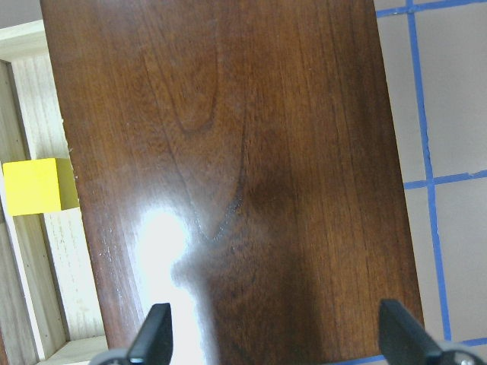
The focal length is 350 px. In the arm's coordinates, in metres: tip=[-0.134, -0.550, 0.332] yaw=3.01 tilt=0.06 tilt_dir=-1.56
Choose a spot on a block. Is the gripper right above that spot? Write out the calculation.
Block: pixel (39, 185)
Going straight down, the gripper lands at: (262, 247)
Error right in the image ≈ -0.213 m
Error up in the image ≈ 0.048 m
Image right, in the arm's axes = (cos(yaw), sin(yaw)) = (cos(3.01), sin(3.01)) = (-0.991, 0.131)
Image up, in the arm's axes = (-sin(yaw), cos(yaw)) = (-0.131, -0.991)
Move = error right · image right + error up · image up = -0.213 · (-0.991, 0.131) + 0.048 · (-0.131, -0.991) = (0.205, -0.075) m
New position = tip + move = (-0.134, -0.550) + (0.205, -0.075) = (0.071, -0.625) m
Distance to move = √(0.205² + (-0.075)²) = 0.218 m
Lined up (within 0.02 m)? 0.218 ≥ 0.02, so no
